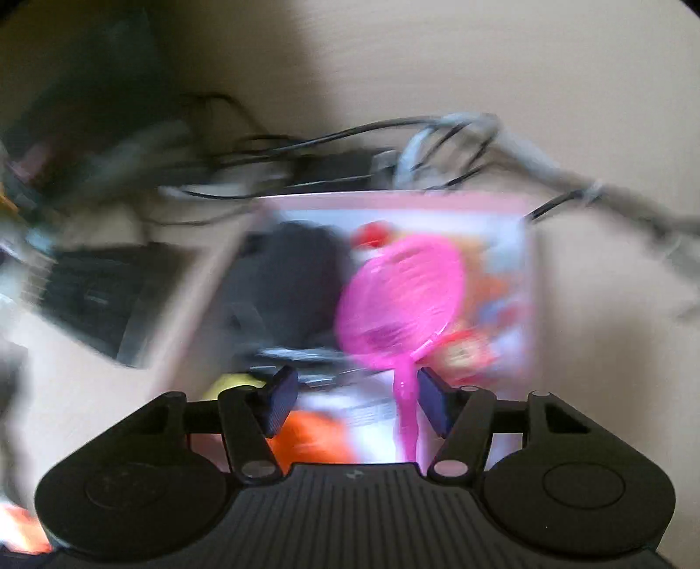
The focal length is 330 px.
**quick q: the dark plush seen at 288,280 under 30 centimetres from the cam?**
Yes

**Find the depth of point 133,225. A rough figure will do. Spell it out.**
Forty-three centimetres

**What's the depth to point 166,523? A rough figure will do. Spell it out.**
Four centimetres

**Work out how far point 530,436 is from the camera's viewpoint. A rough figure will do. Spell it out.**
Six centimetres

